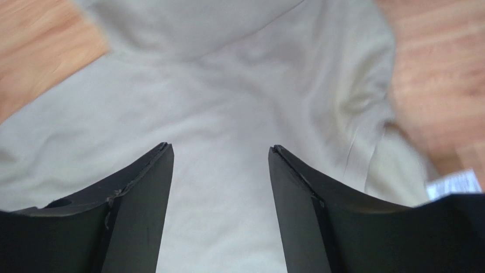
The side of the gripper that the small white label seen at (452, 184) is on is the right.
Depth-wise, along the approach, the small white label seen at (452, 184) lies in front of the fingers by 21 millimeters.
